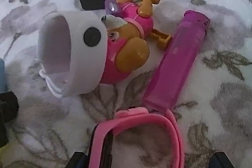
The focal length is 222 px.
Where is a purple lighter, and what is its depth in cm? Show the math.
Position in the image: (175, 66)
Endpoints: (163, 56), (191, 68)
Apparent size = √((191 − 163)² + (68 − 56)²) = 30 px
Physical size ≈ 2.0 cm
Distance = focal length × physical size / apparent size = 222 × 2.0 / 30 = 14.8 cm
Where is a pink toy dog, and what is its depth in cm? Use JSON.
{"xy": [128, 44], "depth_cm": 12.0}
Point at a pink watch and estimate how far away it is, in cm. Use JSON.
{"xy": [135, 166], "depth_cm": 12.1}
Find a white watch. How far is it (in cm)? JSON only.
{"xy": [74, 56], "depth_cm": 10.5}
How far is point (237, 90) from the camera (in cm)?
13.8
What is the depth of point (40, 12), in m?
0.180
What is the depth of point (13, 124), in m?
0.135
